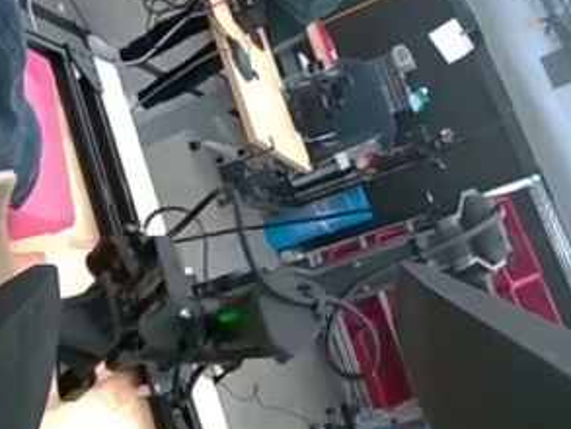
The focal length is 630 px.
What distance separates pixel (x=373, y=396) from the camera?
Roughly 485 centimeters.

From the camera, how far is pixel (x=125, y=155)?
Roughly 86 centimeters.

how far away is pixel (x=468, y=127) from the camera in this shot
Roughly 495 centimeters.

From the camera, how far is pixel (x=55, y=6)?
Roughly 276 centimeters.

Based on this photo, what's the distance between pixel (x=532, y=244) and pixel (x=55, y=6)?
Roughly 358 centimeters.

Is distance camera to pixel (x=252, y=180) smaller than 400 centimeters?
Yes.

